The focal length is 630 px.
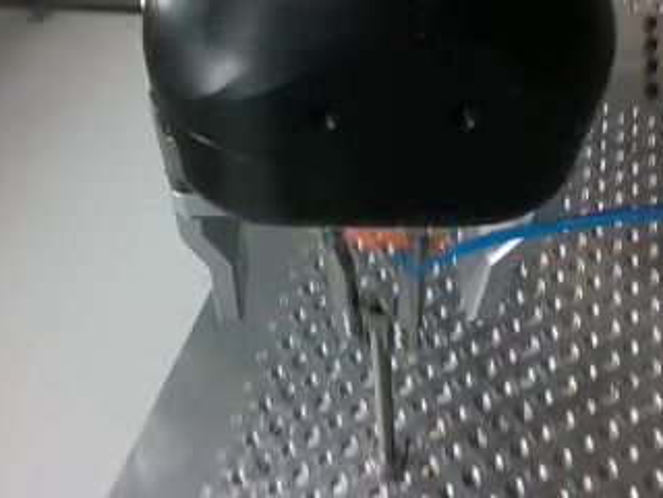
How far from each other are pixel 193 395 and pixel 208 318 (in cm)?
5.1

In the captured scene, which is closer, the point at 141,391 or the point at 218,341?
the point at 218,341

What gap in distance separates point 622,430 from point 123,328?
112.0cm

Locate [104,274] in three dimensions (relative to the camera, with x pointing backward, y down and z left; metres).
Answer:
(-1.371, 0.057, 0.500)

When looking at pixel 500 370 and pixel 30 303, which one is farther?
pixel 30 303

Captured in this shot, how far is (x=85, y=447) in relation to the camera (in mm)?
1105

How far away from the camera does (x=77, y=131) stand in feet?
5.62

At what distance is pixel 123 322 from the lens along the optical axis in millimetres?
1285

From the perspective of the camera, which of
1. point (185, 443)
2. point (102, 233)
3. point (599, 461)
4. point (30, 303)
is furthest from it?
point (102, 233)

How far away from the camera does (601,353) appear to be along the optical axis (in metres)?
0.34

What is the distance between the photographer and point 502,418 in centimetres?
32.0

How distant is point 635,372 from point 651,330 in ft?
0.10

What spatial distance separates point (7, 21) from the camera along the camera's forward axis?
7.089 feet

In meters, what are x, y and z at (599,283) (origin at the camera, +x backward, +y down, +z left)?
(-0.369, 0.020, -0.154)

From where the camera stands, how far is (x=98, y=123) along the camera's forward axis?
1.73 metres

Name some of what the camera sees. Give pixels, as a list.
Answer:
- cable (587,218)
- post (386,395)

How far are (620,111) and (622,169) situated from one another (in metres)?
0.06

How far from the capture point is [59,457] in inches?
43.04
